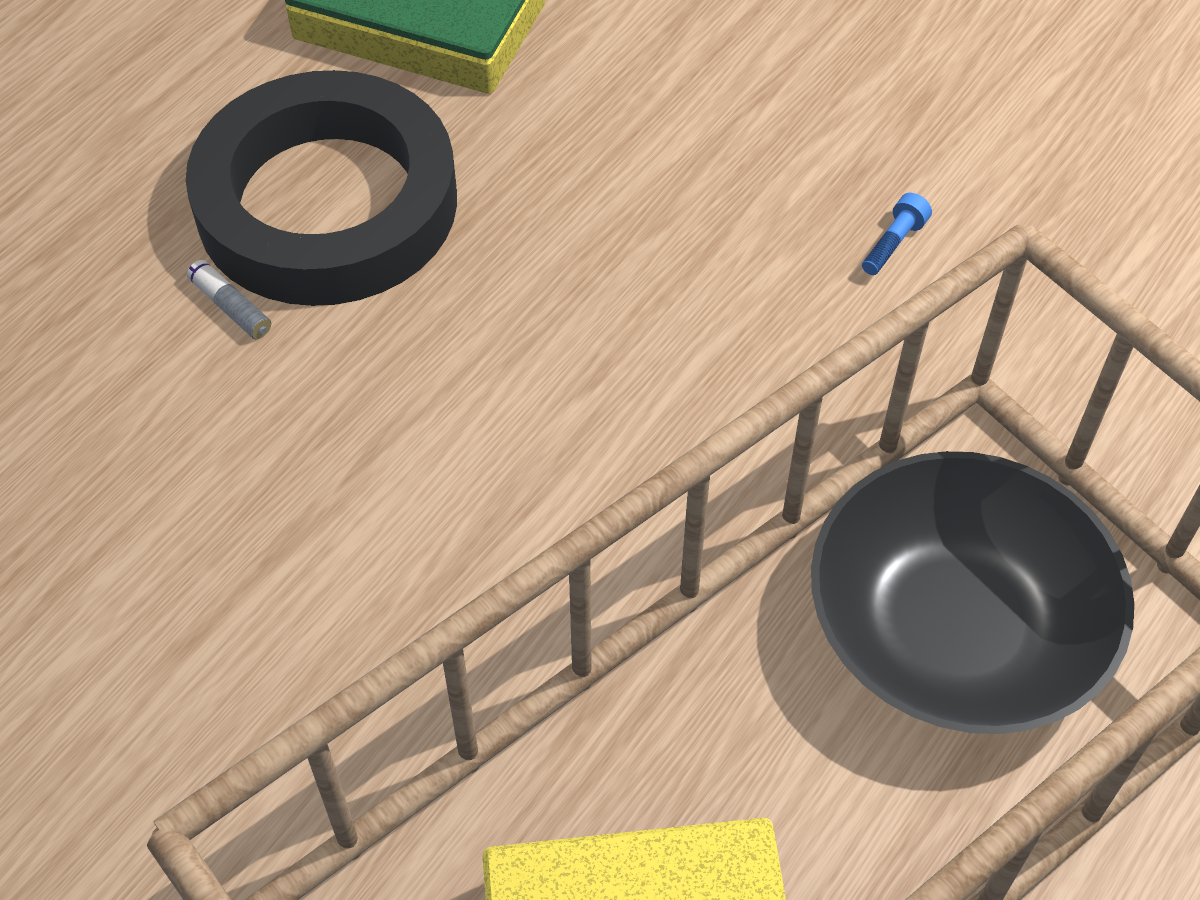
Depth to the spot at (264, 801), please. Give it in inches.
I'd estimate 24 inches.

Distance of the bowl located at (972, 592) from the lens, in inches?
The camera is 25 inches from the bowl located at (972, 592).

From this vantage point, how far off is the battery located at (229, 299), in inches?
Estimated at 28 inches.

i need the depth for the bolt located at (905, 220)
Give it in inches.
Around 29 inches.

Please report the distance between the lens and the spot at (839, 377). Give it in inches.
I'd estimate 23 inches.

